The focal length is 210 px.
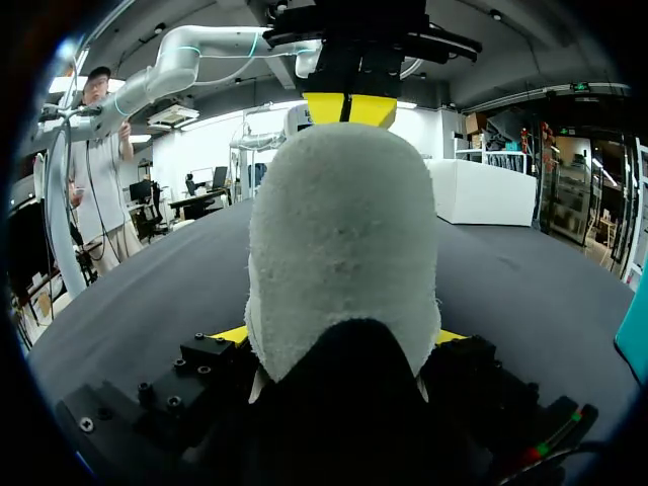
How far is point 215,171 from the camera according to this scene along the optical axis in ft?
5.89

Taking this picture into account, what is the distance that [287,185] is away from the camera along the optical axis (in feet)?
0.20

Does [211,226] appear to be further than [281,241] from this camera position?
Yes

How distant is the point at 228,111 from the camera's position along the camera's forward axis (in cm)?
373.8

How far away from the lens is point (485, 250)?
276 mm

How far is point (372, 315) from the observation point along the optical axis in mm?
64

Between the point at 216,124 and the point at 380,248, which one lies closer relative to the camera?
the point at 380,248

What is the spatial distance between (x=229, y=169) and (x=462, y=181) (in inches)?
83.67

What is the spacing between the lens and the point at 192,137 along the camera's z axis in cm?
396.8

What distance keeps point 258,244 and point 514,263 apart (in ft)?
1.05

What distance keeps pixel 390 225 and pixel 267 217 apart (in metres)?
0.04

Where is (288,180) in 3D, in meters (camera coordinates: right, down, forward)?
(-0.015, -0.021, 0.061)

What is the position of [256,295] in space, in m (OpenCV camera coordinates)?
(-0.028, 0.016, 0.069)

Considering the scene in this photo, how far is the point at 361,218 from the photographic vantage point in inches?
2.43

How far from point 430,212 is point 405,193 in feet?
0.04

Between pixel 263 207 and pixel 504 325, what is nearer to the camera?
pixel 263 207

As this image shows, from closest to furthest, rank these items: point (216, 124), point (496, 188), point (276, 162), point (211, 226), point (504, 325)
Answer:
point (276, 162)
point (504, 325)
point (496, 188)
point (211, 226)
point (216, 124)

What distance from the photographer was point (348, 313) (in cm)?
6.3

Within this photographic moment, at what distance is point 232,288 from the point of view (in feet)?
0.64

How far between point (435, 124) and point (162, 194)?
268.31 inches

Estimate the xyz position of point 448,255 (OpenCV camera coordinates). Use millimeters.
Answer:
(149, 9, 265)

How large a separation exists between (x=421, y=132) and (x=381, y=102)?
506.3 cm

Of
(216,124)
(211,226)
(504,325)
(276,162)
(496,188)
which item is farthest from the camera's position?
(216,124)
